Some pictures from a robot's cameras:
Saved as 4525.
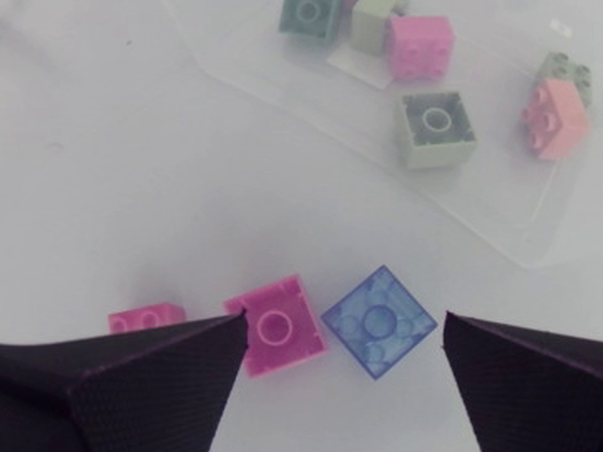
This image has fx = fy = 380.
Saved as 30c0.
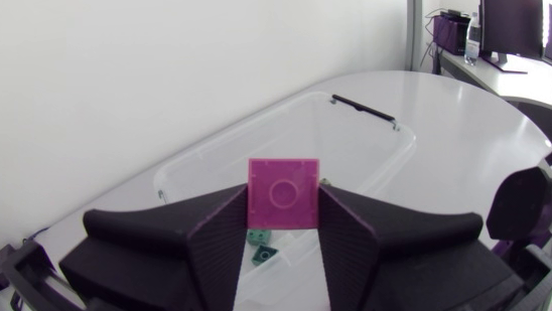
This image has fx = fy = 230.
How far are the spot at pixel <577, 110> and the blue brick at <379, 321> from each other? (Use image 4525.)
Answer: Around 140 mm.
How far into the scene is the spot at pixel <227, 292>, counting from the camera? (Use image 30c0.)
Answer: Around 69 mm.
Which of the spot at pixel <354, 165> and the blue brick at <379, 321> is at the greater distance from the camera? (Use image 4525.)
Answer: The spot at pixel <354, 165>.
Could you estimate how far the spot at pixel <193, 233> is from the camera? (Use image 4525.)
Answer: Around 177 mm.
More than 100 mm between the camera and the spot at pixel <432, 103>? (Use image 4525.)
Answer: Yep.
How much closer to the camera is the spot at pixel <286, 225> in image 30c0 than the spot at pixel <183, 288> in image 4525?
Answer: 70 mm.
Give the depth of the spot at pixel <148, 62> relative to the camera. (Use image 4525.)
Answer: Around 226 mm.
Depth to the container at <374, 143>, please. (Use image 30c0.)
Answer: Around 305 mm.
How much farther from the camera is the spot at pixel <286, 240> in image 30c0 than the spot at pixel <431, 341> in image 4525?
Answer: 208 mm.
